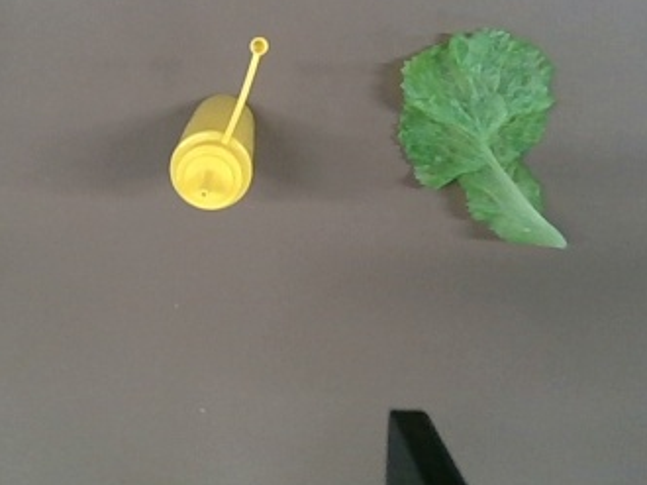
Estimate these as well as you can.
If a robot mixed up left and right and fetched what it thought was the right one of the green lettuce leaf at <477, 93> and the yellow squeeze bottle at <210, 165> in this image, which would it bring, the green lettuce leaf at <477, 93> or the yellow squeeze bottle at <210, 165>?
the yellow squeeze bottle
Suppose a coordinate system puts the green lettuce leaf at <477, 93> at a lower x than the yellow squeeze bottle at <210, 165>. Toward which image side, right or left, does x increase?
left
